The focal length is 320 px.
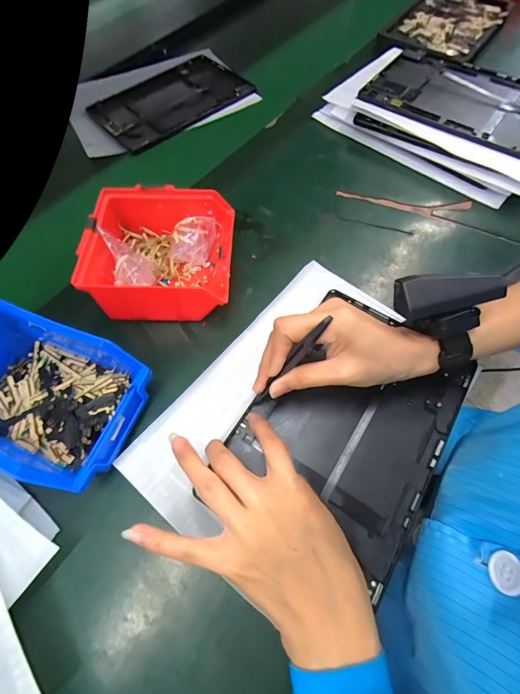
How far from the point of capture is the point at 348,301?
0.34m

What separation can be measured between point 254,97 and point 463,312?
19.17 inches

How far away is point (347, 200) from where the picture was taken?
40.6cm

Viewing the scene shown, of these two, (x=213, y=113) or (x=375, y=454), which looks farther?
(x=213, y=113)

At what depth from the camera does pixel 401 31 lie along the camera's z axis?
555 mm

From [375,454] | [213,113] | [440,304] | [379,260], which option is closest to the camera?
[440,304]

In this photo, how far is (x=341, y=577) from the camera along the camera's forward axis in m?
0.19

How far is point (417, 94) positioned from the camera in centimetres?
44.3

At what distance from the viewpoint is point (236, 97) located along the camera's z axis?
1.641 ft

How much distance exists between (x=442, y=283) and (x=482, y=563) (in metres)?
0.18

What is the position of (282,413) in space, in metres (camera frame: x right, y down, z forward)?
(0.020, 0.060, 0.292)

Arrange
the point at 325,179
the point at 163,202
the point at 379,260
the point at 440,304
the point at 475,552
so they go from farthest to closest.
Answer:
the point at 325,179 → the point at 379,260 → the point at 163,202 → the point at 440,304 → the point at 475,552

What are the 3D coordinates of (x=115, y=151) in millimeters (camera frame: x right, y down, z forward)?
(-208, -281, 465)

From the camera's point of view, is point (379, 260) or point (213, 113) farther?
point (213, 113)

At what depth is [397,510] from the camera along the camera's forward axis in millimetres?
254

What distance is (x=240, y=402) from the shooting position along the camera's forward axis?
295 millimetres

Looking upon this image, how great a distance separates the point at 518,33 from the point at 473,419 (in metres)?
0.69

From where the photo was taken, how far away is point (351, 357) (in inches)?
9.35

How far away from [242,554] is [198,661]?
0.10 metres

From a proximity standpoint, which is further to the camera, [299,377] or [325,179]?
[325,179]

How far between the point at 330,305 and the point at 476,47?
612 mm

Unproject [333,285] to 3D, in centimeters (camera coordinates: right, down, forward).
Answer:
(7.8, -6.5, 34.3)

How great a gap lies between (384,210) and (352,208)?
1.53 inches
